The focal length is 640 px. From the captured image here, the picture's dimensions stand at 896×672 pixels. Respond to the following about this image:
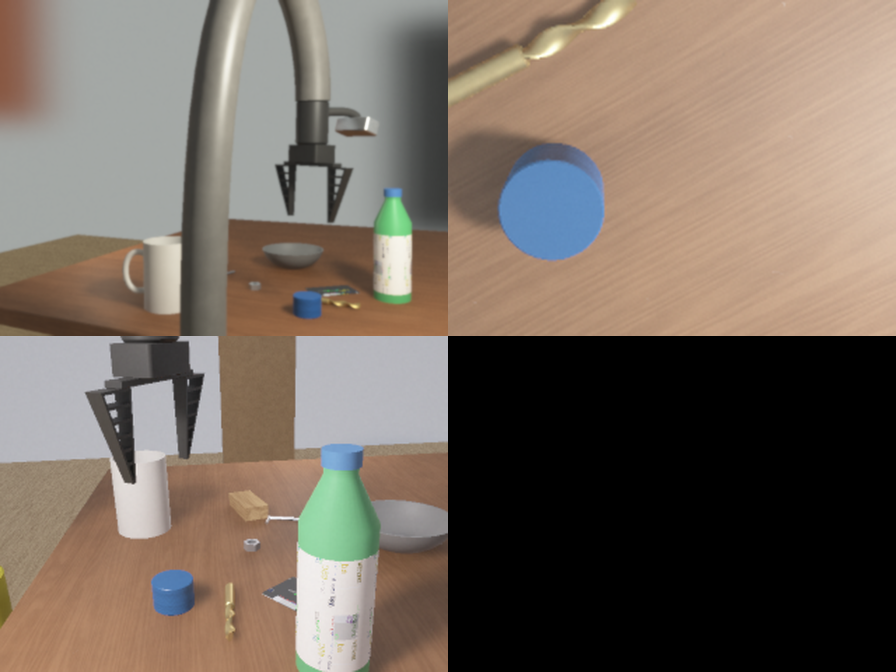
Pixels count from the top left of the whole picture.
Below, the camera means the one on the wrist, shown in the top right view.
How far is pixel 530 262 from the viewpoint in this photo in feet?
0.99

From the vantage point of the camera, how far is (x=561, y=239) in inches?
10.49

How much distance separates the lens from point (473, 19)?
0.27 metres

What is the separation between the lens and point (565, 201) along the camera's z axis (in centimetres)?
26.2

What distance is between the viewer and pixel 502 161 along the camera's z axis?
0.29 m

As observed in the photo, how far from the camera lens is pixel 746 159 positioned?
0.30 meters
